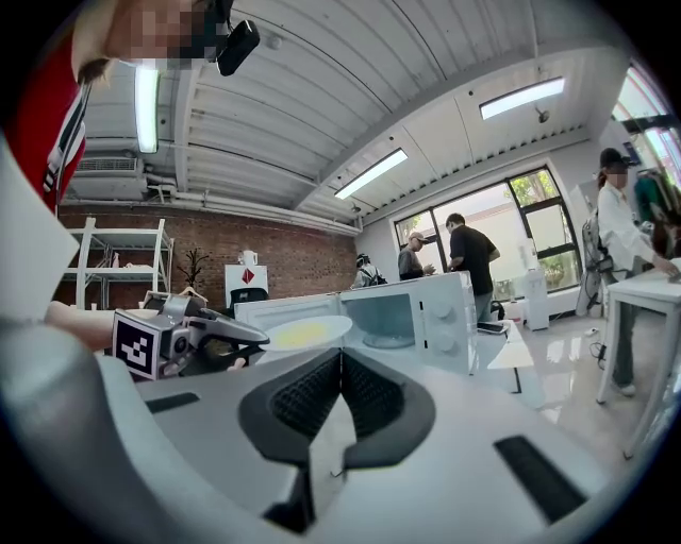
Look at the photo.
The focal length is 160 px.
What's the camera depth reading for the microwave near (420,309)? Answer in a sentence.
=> Relative to the camera, the microwave near (420,309) sits at a depth of 336 millimetres.
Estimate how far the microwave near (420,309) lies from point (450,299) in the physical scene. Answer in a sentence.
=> The Euclidean distance from point (450,299) to the microwave near (420,309) measures 77 millimetres.
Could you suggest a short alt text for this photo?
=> Fisheye gripper view of a bright workshop
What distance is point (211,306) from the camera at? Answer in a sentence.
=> Measured from the camera, point (211,306) is 1698 millimetres away.
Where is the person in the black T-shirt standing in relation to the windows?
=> The person in the black T-shirt is standing in front of the windows.
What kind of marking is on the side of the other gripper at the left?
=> It has a black-and-white square marker that looks like a blocky code.
